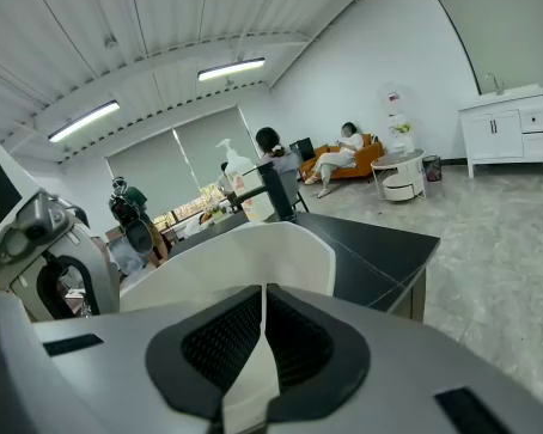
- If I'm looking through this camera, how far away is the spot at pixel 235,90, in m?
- 3.880 meters.
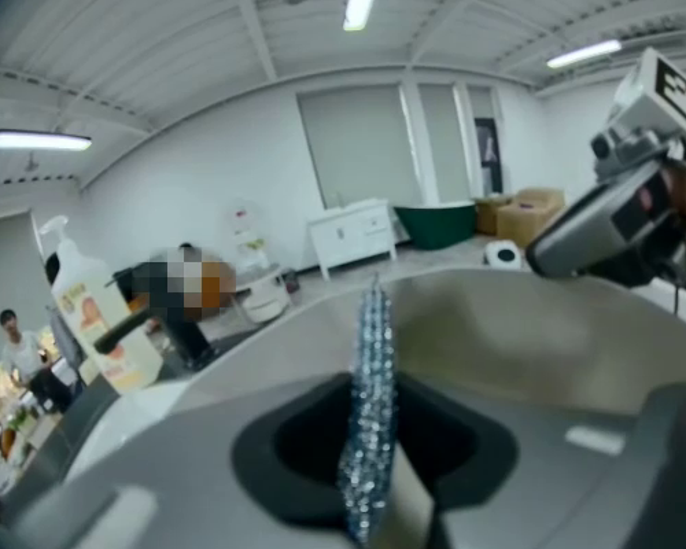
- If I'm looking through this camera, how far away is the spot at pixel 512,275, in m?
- 0.130 meters.
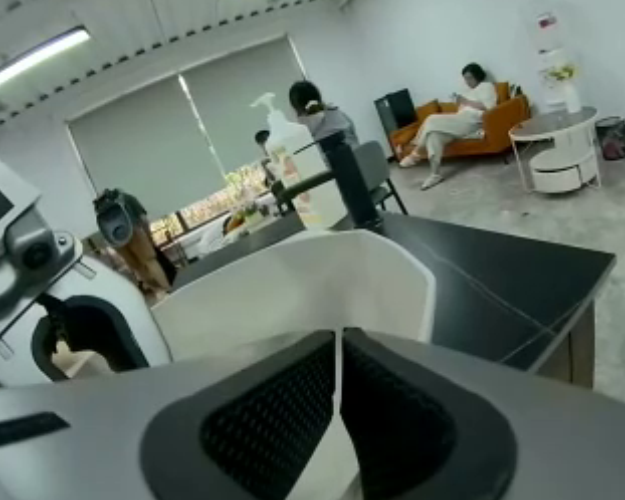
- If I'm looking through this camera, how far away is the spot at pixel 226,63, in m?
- 3.782 meters.
